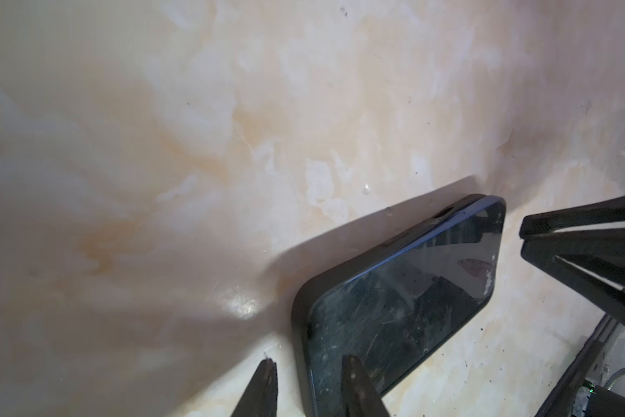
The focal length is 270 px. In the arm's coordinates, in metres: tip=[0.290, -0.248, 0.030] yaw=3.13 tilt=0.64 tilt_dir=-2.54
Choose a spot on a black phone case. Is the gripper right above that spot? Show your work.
Black phone case: pixel (300, 310)
Spot straight below the gripper: (278, 348)
Error right in the image ~ 0.005 m
Error up in the image ~ 0.018 m
Image right, in the arm's axes = (cos(yaw), sin(yaw)) = (cos(3.13), sin(3.13)) = (-1.000, 0.012)
Image up, in the arm's axes = (-sin(yaw), cos(yaw)) = (-0.012, -1.000)
Move = error right * image right + error up * image up = 0.005 * (-1.000, 0.012) + 0.018 * (-0.012, -1.000) = (-0.005, -0.018) m
Goal = tip + move = (0.290, -0.248) + (-0.005, -0.018) = (0.285, -0.266) m
Distance to move = sqrt((-0.005)**2 + (-0.018)**2) = 0.019 m
Lined up (within 0.02 m)? 0.019 < 0.02, so yes
